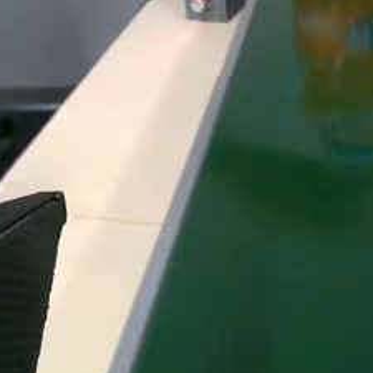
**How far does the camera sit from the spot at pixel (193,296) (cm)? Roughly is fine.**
19 cm

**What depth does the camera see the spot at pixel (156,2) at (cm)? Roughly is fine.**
63 cm

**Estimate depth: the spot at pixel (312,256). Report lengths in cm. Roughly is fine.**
20 cm

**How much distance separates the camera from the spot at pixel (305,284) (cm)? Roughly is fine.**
19 cm

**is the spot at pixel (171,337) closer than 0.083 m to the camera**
no

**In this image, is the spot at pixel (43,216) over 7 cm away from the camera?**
yes

